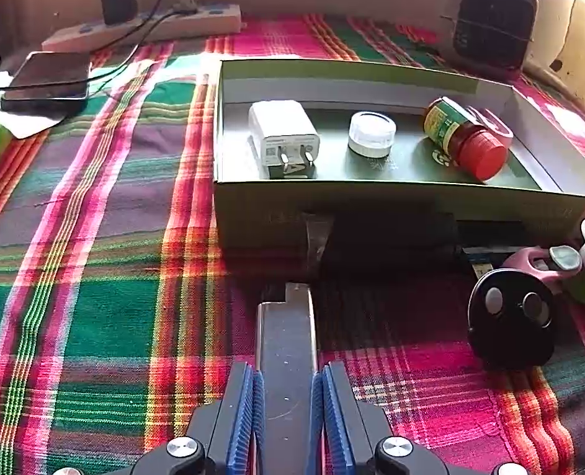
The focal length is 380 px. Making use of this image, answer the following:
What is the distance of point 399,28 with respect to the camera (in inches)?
20.15

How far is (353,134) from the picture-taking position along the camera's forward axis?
22.3 centimetres

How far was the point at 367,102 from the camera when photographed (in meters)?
0.273

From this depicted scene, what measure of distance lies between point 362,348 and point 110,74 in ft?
1.071

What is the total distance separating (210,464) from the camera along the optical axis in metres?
0.070

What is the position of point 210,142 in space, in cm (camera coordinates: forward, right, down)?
(23.0, -5.0, -6.0)

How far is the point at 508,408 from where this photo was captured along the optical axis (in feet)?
0.397

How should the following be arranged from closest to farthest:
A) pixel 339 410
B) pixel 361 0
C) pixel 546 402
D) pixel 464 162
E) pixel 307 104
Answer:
pixel 339 410
pixel 546 402
pixel 464 162
pixel 307 104
pixel 361 0

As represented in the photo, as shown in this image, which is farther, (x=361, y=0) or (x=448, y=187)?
(x=361, y=0)

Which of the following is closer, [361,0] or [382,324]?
[382,324]

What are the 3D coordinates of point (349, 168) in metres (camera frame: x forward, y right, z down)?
(0.215, 0.033, -0.040)

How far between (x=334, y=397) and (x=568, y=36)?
2.332 feet

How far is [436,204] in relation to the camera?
0.160 meters

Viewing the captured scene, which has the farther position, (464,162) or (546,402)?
(464,162)

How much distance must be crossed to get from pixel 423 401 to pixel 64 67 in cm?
39.3

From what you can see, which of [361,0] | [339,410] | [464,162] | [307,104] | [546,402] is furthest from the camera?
[361,0]

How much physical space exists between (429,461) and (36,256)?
0.609 feet

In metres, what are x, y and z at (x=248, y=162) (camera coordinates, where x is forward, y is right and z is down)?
(0.210, -0.024, -0.042)

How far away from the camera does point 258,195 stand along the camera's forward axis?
146 millimetres

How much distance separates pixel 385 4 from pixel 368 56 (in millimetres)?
219

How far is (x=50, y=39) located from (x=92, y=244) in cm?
39.6

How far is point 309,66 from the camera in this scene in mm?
253

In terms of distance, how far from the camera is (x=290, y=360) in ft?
0.397
